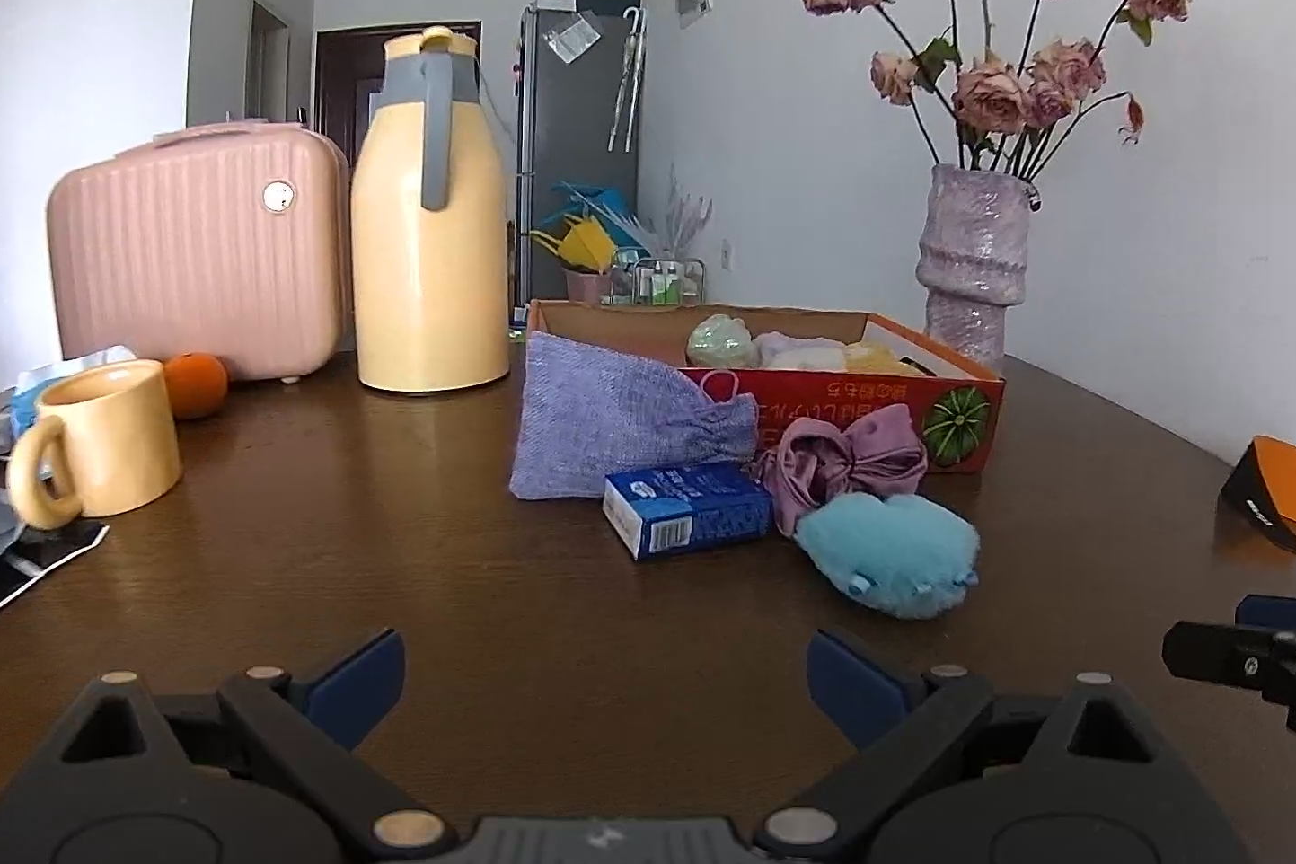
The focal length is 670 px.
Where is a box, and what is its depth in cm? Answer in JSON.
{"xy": [659, 509], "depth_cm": 32.2}
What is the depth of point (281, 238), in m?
0.513
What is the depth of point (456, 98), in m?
0.482
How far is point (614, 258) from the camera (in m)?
2.449
